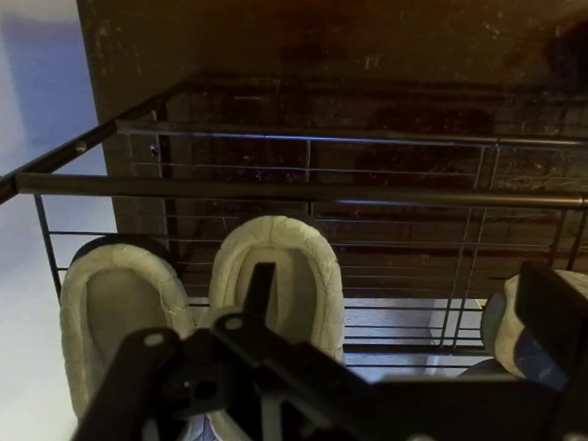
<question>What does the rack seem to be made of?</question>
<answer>Dark metal bars and wires</answer>
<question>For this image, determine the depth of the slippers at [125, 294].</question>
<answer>approximately 12.2 in</answer>
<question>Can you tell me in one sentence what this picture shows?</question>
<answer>A pair of pale, soft-lined slippers rests on a dark metal wire rack in front of a dark brown surface, with part of a black gripper in the foreground.</answer>
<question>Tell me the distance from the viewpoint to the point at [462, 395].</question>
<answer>approximately 3.5 in</answer>
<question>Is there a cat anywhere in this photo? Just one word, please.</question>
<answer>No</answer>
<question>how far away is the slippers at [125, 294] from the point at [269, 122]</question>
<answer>approximately 14.0 in</answer>
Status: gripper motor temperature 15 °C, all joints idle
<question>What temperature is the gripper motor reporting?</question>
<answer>15 °C</answer>
